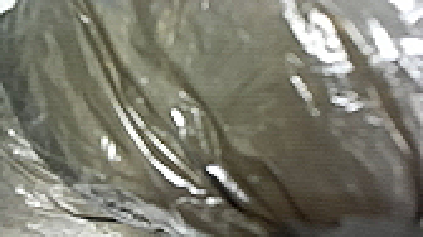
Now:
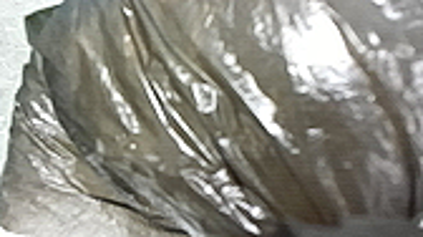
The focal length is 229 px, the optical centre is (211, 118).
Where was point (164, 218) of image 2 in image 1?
out of view
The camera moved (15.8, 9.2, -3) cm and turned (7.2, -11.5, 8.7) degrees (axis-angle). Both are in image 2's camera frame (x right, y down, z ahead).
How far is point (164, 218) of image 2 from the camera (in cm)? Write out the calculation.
In image 1: out of view, so can't triangulate
Estimated depth ~ 16.2 cm
